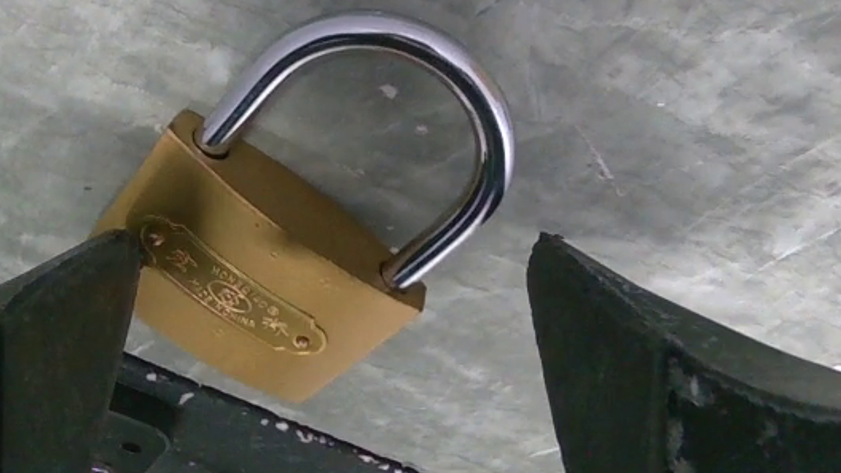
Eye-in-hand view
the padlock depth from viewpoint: 0.153 m
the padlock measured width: 0.057 m
